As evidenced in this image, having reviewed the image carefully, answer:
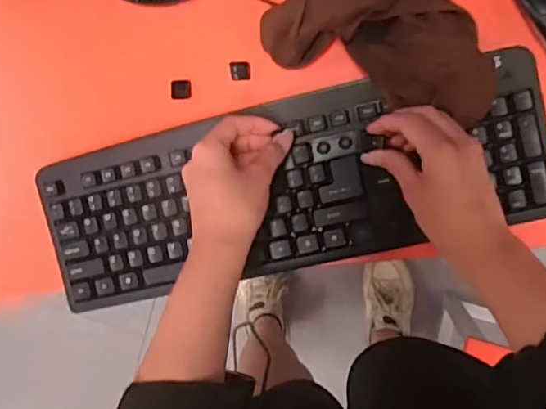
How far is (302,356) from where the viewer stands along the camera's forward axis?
1.332 metres

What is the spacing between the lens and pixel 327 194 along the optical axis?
498 mm

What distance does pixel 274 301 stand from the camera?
1.224 meters

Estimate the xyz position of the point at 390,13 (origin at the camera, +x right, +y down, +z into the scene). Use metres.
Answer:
(0.089, -0.145, 0.446)

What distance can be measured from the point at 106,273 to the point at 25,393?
183.4 centimetres

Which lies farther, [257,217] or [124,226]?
[124,226]

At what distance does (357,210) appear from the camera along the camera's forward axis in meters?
0.497

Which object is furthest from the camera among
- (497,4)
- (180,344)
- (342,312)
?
(342,312)

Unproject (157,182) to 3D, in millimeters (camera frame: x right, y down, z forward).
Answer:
(-103, -19, 522)

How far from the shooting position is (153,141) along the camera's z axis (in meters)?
0.524

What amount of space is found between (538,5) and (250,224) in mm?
300

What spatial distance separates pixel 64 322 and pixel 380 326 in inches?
53.65

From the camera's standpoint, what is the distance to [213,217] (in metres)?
0.401

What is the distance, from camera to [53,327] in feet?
6.919

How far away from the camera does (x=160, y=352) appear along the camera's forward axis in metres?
0.355

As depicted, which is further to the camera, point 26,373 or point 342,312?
point 26,373

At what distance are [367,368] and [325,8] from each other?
0.367 m

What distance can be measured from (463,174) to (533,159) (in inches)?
3.79

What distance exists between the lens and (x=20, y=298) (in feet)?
6.790

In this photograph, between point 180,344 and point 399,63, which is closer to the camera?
point 180,344

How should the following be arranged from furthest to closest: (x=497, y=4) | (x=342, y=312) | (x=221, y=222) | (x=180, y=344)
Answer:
(x=342, y=312)
(x=497, y=4)
(x=221, y=222)
(x=180, y=344)

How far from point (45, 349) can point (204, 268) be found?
6.390 feet

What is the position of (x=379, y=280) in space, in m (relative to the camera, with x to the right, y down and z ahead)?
(0.222, 0.158, 1.224)
